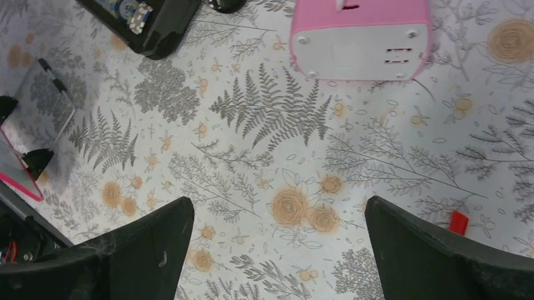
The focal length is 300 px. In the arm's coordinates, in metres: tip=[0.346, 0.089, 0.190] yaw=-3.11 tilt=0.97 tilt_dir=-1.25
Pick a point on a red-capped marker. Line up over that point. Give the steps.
Red-capped marker: pixel (460, 221)
Where the gripper would land: (349, 189)
Error right in the image ≈ 0.102 m
Error up in the image ≈ -0.028 m
Image right, in the arm's axes = (cos(yaw), sin(yaw)) = (cos(-3.11), sin(-3.11)) = (-1.000, -0.032)
Image up, in the arm's axes = (-sin(yaw), cos(yaw)) = (0.032, -1.000)
Move = error right · image right + error up · image up = 0.102 · (-1.000, -0.032) + (-0.028) · (0.032, -1.000) = (-0.103, 0.025) m
Target = tip + move = (0.346, 0.089) + (-0.103, 0.025) = (0.243, 0.114) m
Distance to move = √((-0.103)² + 0.025²) = 0.106 m
Lined up before moving (within 0.02 m)? 0.106 ≥ 0.02, so no
